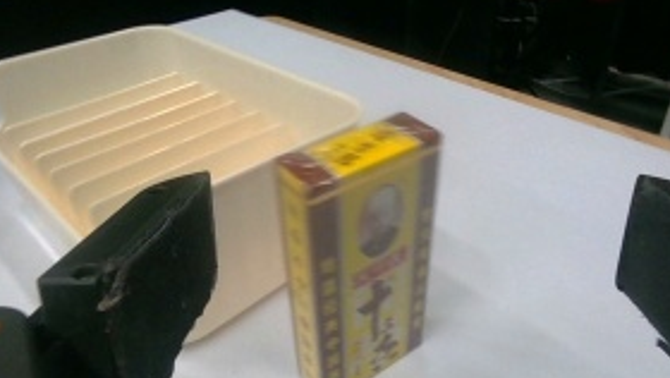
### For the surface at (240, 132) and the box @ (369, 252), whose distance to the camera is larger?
the surface at (240, 132)

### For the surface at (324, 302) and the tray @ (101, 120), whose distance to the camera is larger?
the tray @ (101, 120)

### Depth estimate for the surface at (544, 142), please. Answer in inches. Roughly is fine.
17 inches

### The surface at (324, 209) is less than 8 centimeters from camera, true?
no

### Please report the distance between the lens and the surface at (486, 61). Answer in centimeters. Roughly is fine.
182 centimeters

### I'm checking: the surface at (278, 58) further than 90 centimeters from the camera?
no

